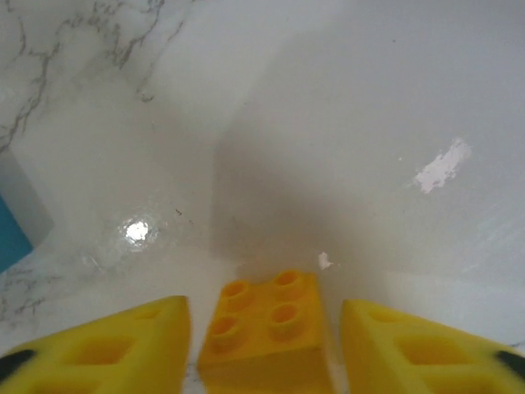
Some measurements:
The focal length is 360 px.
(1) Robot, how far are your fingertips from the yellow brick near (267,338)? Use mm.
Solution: 7 mm
